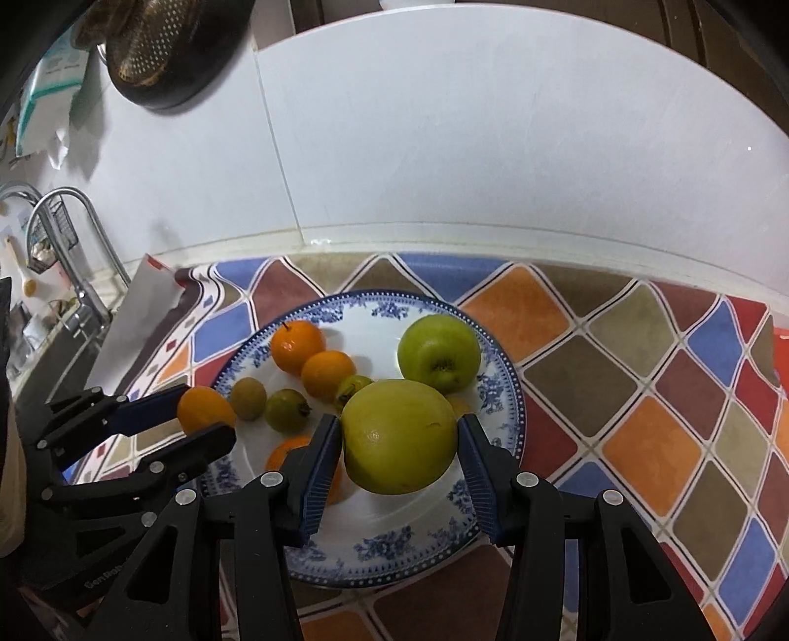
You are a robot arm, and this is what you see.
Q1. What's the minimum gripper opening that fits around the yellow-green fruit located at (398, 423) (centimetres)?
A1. It's about 4.3cm across.

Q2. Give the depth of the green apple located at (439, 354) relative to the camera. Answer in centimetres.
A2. The camera is 16.4cm from the green apple located at (439, 354).

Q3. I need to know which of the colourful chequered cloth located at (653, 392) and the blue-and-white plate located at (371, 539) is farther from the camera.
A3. I think the colourful chequered cloth.

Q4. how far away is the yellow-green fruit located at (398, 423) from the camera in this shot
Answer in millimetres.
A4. The camera is 105mm from the yellow-green fruit located at (398, 423).

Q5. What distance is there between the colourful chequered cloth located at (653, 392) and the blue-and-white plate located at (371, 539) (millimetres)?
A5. Just about 212mm.

